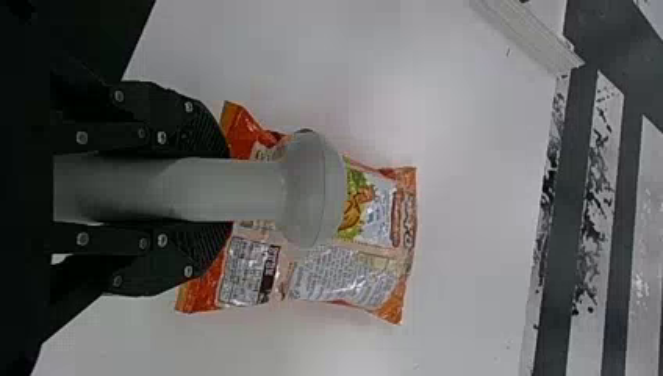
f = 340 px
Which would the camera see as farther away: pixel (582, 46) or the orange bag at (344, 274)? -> pixel (582, 46)
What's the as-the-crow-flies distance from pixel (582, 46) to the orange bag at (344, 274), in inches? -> 106.1 in
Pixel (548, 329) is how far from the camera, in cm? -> 184.7 cm
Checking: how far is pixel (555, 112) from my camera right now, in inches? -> 79.1 in
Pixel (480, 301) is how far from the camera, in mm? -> 476 mm
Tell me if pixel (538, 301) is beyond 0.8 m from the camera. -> yes
